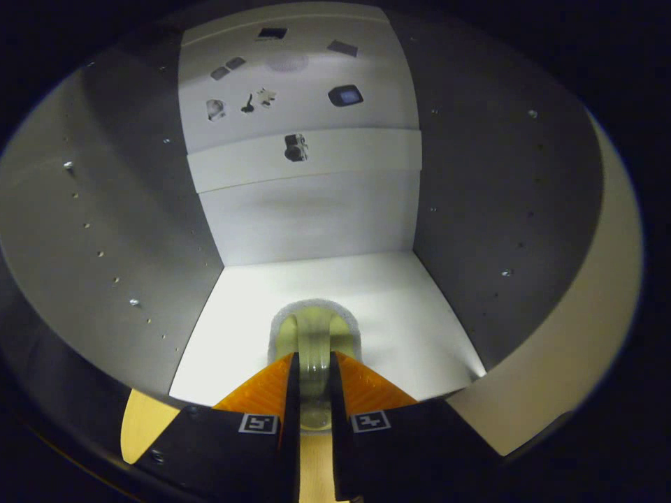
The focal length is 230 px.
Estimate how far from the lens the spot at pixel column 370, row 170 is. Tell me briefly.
313mm or so.
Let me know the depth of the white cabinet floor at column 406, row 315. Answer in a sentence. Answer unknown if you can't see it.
That's 259mm.
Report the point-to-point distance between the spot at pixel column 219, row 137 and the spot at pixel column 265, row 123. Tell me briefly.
73mm or so.
